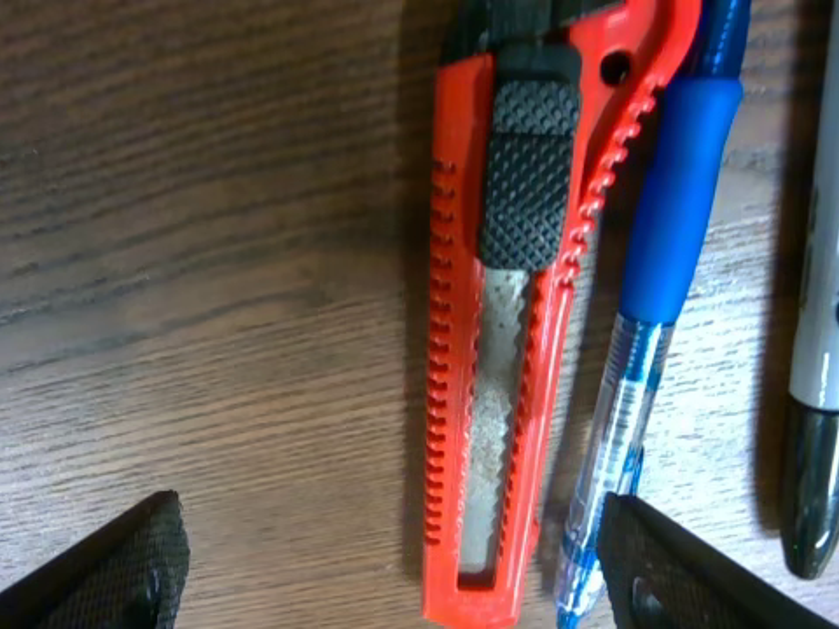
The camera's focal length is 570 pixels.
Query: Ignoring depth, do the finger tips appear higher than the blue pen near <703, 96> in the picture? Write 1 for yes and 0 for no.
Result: 0.
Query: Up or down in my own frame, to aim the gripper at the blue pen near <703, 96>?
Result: For pointing at the blue pen near <703, 96>, the required vertical shift in the gripper's frame is up.
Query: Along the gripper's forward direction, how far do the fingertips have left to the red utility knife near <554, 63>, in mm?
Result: Around 20 millimetres to go.
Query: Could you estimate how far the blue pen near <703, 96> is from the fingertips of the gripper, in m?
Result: I'd put it at 0.083 metres.
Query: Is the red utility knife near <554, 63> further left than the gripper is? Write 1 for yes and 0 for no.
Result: 0
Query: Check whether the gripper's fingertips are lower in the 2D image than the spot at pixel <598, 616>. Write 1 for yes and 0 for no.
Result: 0.
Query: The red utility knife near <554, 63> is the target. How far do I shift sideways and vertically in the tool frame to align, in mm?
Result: The gripper should go 24 millimetres to the right and 70 millimetres up.
